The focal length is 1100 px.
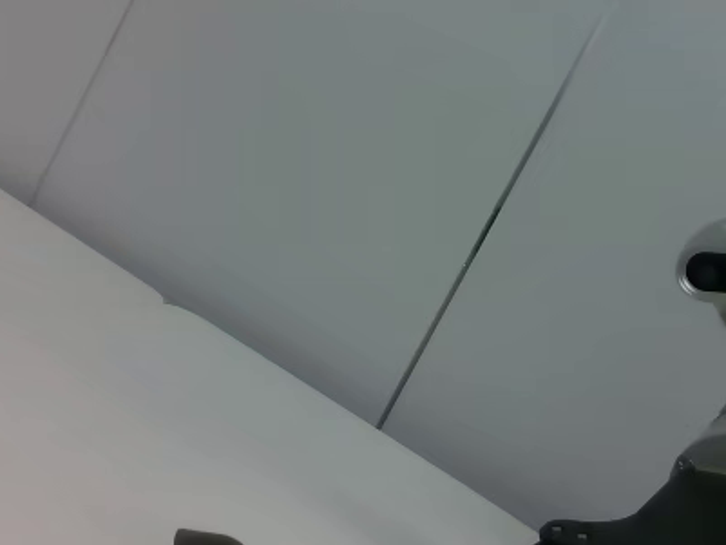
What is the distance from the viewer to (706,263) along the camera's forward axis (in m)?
0.449

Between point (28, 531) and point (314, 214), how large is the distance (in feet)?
1.691

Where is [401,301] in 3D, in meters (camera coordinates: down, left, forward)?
(0.025, -0.032, 0.930)

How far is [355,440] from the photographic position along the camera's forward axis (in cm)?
83.2

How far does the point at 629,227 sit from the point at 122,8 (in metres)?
0.498

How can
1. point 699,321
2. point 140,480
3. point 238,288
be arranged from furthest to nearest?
point 238,288 → point 699,321 → point 140,480

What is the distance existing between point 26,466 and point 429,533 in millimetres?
292

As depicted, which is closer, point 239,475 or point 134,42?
point 239,475

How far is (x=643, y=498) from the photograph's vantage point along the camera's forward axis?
868mm

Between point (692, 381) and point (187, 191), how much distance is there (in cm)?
46.0

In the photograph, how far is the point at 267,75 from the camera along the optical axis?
0.967m

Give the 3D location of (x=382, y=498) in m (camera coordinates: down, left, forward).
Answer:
(0.150, -0.013, 0.739)

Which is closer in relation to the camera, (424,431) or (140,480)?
(140,480)

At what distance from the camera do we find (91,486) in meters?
0.541

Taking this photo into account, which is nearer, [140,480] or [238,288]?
[140,480]

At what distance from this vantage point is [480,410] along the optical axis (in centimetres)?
91.0

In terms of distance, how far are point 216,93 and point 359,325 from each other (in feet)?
0.804

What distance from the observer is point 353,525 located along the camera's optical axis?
66.9cm

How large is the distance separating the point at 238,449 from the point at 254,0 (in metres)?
0.451

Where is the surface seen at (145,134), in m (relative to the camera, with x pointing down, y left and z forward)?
(-0.125, 0.197, 1.002)

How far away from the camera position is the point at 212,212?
98.2 cm

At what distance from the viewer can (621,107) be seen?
0.875m

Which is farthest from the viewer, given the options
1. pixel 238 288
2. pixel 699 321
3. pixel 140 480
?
pixel 238 288
